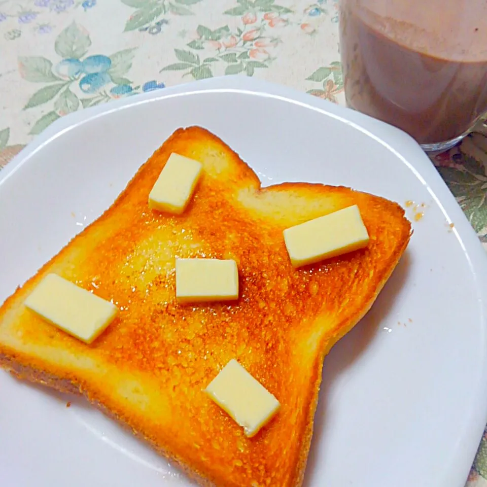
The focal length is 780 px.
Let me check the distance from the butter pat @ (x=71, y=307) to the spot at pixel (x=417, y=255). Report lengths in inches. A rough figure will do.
4 inches
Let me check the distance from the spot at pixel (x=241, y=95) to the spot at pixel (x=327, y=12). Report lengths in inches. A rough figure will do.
3 inches
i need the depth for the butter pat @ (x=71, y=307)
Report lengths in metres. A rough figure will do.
0.24 metres
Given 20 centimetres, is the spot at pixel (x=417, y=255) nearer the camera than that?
no
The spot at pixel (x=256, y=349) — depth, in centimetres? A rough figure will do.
23 centimetres
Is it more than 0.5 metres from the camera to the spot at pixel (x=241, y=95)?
no
